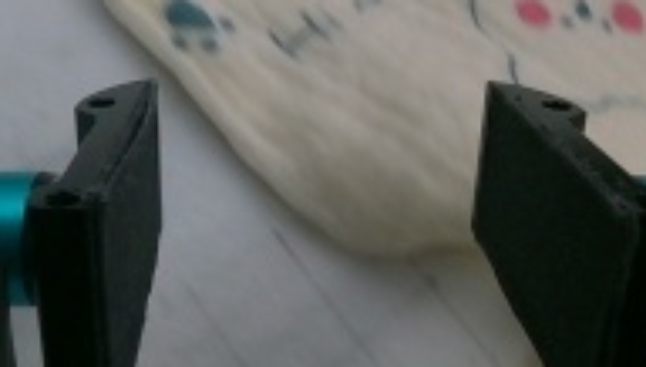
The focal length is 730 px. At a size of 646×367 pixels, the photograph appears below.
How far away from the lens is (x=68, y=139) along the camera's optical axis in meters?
0.127

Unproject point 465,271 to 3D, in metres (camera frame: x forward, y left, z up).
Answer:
(0.137, -0.025, -0.015)

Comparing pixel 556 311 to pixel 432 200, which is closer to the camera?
pixel 556 311

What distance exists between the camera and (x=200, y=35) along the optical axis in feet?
0.461

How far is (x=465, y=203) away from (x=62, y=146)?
0.074 meters

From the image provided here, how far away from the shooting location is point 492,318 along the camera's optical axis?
144 mm

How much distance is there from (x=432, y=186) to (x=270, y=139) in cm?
3.1

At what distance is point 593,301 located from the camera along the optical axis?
0.079m

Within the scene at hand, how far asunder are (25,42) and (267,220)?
5.7 cm

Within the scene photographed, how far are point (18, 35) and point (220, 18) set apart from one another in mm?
40

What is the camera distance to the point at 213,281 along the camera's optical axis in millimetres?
126

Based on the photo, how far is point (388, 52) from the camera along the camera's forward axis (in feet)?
0.529

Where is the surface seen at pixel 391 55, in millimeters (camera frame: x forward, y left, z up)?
(161, -15, 28)

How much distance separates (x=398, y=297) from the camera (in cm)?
13.9

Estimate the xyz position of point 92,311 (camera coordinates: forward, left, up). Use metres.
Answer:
(0.071, 0.022, -0.012)

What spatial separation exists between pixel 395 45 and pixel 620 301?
0.321ft

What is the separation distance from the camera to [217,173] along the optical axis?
13.5 cm

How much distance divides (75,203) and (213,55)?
0.074 metres

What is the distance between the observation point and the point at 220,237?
13.0 centimetres
